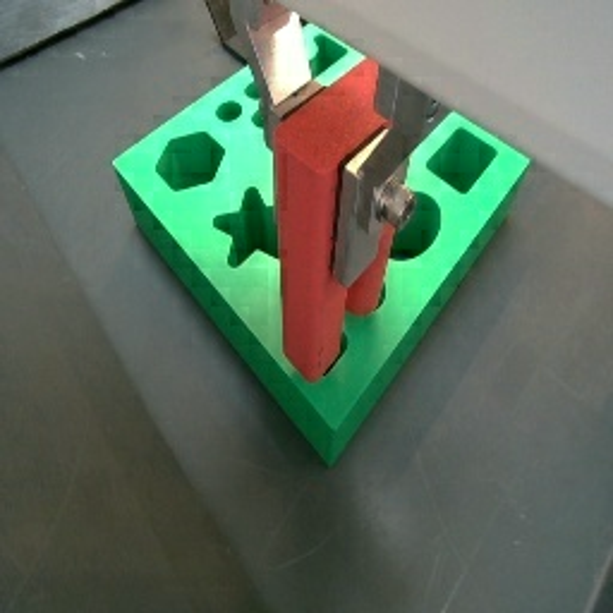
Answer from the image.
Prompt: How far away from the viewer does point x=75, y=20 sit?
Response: 0.472m

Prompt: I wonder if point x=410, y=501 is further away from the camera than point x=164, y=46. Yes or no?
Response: no

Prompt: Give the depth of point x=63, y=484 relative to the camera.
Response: 0.173m

